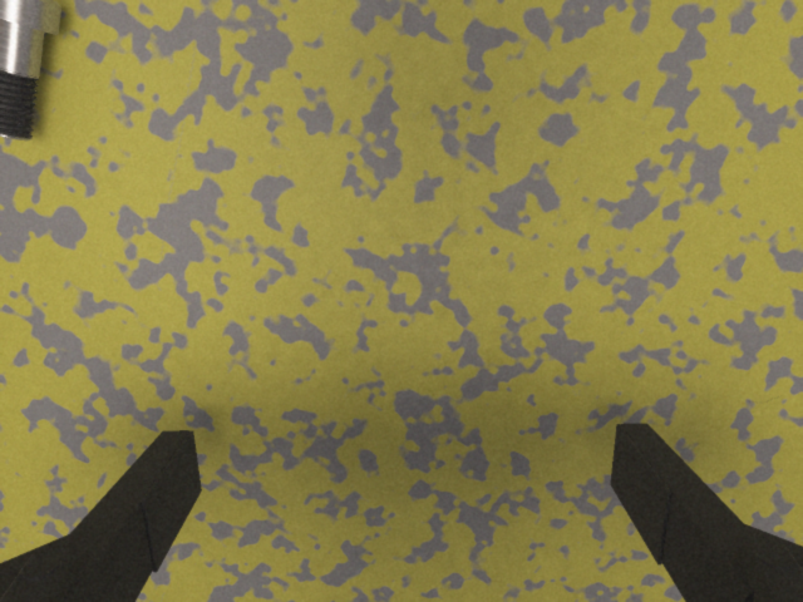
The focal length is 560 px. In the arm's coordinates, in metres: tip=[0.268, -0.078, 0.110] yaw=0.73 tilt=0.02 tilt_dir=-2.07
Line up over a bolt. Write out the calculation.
Bolt: at (23, 60)
Going straight down, the gripper lands at: (405, 421)
Gap right in the image ≈ -0.072 m
Gap up in the image ≈ 0.083 m
Image right, in the arm's axes = (cos(yaw), sin(yaw)) = (cos(0.73), sin(0.73)) = (0.745, 0.667)
Image up, in the arm's axes = (-sin(yaw), cos(yaw)) = (-0.667, 0.745)
Move = gap right × image right + gap up × image up = -0.072 × (0.745, 0.667) + 0.083 × (-0.667, 0.745) = (-0.109, 0.014) m
New position = tip + move = (0.268, -0.078) + (-0.109, 0.014) = (0.159, -0.064) m
Length of the move = √((-0.109)² + 0.014²) = 0.110 m
Already lined up (within 0.02 m)? 0.110 ≥ 0.02, so no
